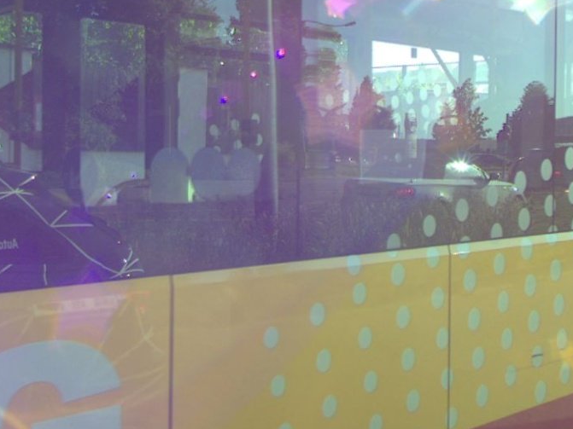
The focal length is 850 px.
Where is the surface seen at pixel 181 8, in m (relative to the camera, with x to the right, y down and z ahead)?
(-0.64, -1.21, 5.06)

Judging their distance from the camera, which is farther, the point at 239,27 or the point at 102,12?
the point at 239,27

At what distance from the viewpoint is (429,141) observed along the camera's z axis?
114 inches

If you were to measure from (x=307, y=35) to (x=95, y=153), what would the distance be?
0.70 m

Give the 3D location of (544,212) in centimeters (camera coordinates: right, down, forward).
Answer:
(99, -2, 354)

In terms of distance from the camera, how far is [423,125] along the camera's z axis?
2.87 meters

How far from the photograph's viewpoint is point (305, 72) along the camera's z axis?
2470mm

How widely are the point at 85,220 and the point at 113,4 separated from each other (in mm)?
3031

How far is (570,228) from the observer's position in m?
3.62

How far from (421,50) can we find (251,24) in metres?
2.96

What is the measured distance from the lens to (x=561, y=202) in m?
3.41

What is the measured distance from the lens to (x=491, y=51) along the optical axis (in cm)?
748

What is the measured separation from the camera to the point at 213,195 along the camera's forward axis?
5082 mm

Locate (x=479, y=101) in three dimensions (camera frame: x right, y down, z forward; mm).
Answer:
(1003, -593, 4688)

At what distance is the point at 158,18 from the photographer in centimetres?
517

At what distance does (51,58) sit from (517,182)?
2576 millimetres

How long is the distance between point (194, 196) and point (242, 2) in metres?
1.29

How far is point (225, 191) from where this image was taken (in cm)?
493

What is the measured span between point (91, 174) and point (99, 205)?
277cm
